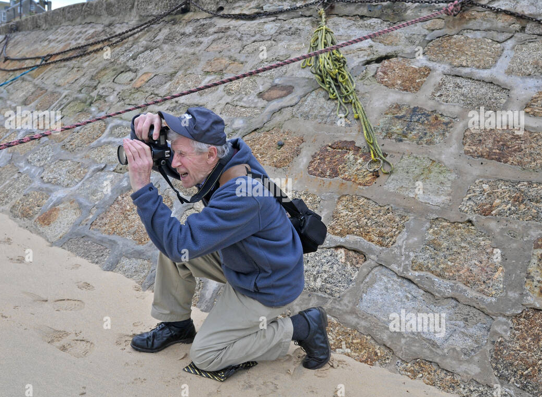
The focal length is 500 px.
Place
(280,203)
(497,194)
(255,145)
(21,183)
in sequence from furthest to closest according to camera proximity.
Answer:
(21,183), (255,145), (497,194), (280,203)

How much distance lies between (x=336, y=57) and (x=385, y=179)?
1167mm

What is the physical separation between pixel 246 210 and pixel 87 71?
4557 mm

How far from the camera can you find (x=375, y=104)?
3.38 meters

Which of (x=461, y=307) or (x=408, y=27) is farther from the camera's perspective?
(x=408, y=27)

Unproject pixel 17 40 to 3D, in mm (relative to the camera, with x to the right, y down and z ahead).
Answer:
(-4559, -2844, 9020)

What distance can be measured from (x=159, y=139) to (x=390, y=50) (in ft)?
7.43

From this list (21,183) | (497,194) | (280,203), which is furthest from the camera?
(21,183)

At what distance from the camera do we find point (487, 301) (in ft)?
7.71

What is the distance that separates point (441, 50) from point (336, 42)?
0.79 meters

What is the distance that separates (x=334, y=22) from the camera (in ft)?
14.2

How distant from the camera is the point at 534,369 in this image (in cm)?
212

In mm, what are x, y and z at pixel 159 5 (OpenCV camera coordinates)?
(-1323, -2281, 5983)

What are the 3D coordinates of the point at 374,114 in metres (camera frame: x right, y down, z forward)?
(0.68, -0.55, 3.32)

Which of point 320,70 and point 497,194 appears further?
point 320,70

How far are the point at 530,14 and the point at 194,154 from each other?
2.83 m

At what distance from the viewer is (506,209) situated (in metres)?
2.62

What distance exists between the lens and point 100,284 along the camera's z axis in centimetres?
292

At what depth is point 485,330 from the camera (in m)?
2.28

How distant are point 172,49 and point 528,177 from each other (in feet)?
12.2

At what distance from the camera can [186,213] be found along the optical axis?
3.20m

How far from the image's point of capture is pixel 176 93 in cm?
445

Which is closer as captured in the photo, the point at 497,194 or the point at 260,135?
the point at 497,194
